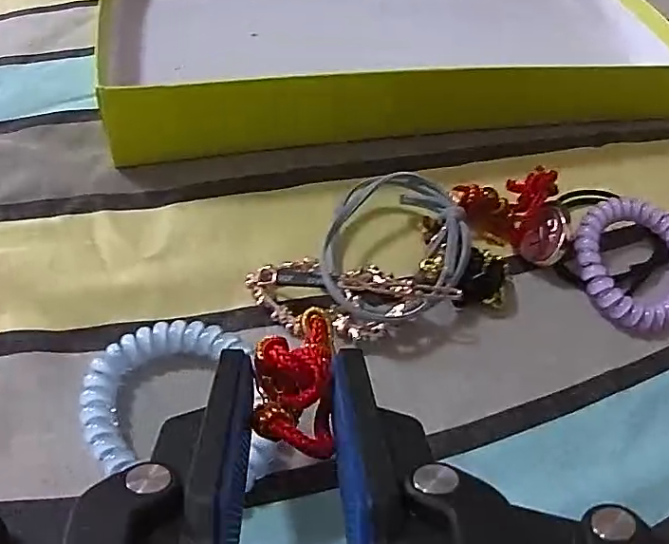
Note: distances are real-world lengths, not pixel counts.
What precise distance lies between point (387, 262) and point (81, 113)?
136mm

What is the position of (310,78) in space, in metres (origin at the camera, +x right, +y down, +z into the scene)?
(-0.007, -0.063, 0.184)

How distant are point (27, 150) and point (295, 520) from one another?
16.4 cm

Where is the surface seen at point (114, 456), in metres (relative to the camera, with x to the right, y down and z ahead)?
(-0.055, 0.048, 0.137)

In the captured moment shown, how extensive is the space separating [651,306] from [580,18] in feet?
0.695

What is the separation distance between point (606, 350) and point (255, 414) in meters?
0.119

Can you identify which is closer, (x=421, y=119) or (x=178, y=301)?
(x=178, y=301)

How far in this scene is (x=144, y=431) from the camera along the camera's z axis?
14.5cm

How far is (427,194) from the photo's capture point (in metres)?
0.192

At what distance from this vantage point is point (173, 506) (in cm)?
7.3

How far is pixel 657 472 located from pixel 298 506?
0.106 m

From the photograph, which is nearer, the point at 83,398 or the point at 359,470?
the point at 359,470

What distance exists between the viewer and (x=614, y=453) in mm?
153

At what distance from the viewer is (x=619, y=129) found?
246 millimetres

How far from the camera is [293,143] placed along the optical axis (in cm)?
20.9

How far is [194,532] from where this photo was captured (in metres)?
0.070

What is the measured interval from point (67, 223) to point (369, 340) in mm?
105

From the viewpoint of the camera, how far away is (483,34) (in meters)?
0.277

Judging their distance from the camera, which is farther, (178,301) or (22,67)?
(22,67)

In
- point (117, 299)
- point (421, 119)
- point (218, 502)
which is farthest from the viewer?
point (421, 119)

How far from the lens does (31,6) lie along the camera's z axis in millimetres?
264

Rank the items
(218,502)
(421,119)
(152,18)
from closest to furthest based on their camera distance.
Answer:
(218,502) < (421,119) < (152,18)

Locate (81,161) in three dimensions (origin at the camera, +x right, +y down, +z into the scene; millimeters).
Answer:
(-93, -39, 196)
